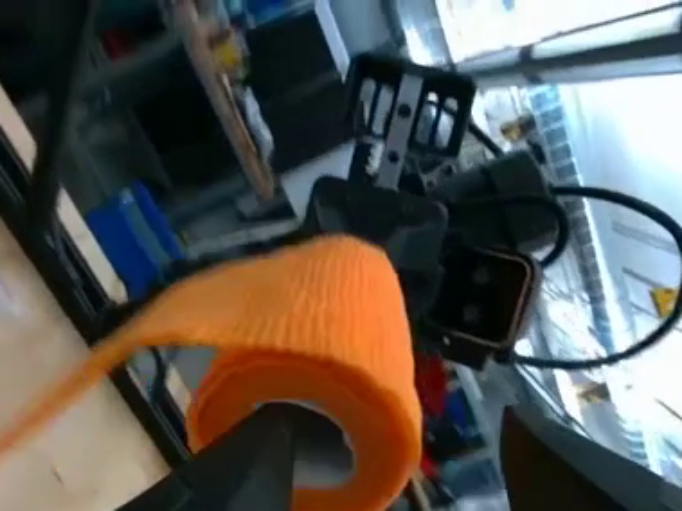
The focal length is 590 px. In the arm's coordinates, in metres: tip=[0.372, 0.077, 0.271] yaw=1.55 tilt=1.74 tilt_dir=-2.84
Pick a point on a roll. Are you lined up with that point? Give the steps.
Roll: pixel (296, 312)
Going straight down, the gripper lands at: (381, 436)
Error right in the picture ≈ -0.028 m
Error up in the picture ≈ 0.006 m
Picture right, in the arm's axes = (cos(yaw), sin(yaw)) = (cos(1.55), sin(1.55)) = (0.021, 1.000)
Picture up, in the arm's axes = (-sin(yaw), cos(yaw)) = (-1.000, 0.021)
Move = error right * picture right + error up * picture up = -0.028 * (0.021, 1.000) + 0.006 * (-1.000, 0.021) = (-0.007, -0.028) m
Target = tip + move = (0.372, 0.077) + (-0.007, -0.028) = (0.365, 0.049) m
Length of the move = sqrt((-0.007)^2 + (-0.028)^2) = 0.029 m
Lined up (within 0.02 m)? 0.029 >= 0.02, so no
